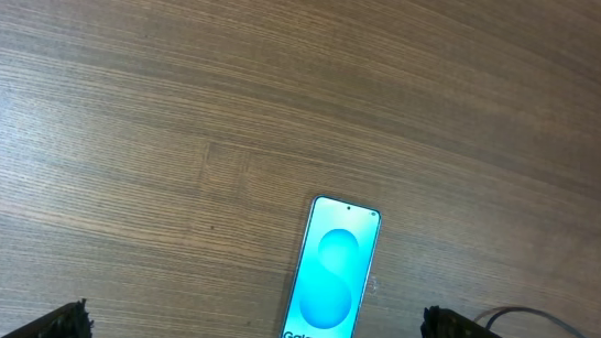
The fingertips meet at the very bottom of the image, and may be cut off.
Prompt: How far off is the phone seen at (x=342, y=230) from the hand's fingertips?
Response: 25.2cm

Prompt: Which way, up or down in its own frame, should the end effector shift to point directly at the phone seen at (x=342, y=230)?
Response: down

